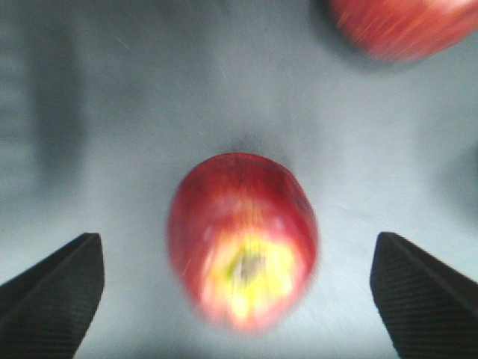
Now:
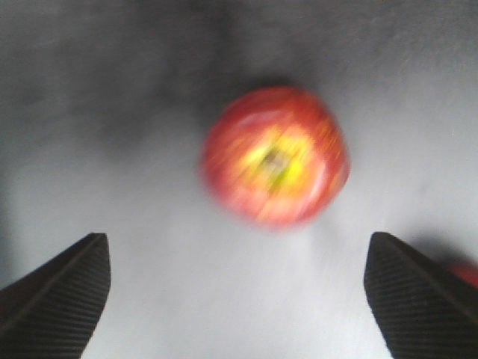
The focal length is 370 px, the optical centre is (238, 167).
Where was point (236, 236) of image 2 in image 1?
[353, 79]
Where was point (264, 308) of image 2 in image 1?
[371, 159]
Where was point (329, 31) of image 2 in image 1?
out of view
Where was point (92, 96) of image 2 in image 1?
out of view
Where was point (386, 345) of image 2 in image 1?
on the gripper
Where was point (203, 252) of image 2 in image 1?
[314, 93]
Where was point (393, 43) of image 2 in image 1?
out of view
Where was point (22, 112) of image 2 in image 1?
out of view
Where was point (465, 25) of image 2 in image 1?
out of view
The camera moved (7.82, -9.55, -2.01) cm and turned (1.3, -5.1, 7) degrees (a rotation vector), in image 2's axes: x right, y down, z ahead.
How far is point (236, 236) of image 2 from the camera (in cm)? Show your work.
Same point in image 1: (353, 79)
Lens distortion: small
With the camera's turn undone = (353, 79) rotated by (-1.3, 5.1, -7) degrees = (378, 70)
Parallax in y = 70 - 236 = -166 px
Pixels from centre = 70 - 167 = -97 px
Depth = (focal length * move down - pixels from centre * move ahead) / parallax = (370 * (-9.55) - (-97) * (-2.01)) / (-166) = (-3533.5 - 194.97) / (-166) = -3728.47 / (-166) = 22.5 cm
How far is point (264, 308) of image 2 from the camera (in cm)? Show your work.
Same point in image 1: (371, 159)
Lens distortion: small
With the camera's turn undone = (371, 159) rotated by (-1.3, 5.1, -7) degrees = (408, 148)
Parallax in y = 148 - 308 = -160 px
Pixels from centre = 148 - 167 = -19 px
Depth = (focal length * move down - pixels from centre * move ahead) / parallax = (370 * (-9.55) - (-19) * (-2.01)) / (-160) = (-3533.5 - 38.19) / (-160) = -3571.69 / (-160) = 22.3 cm
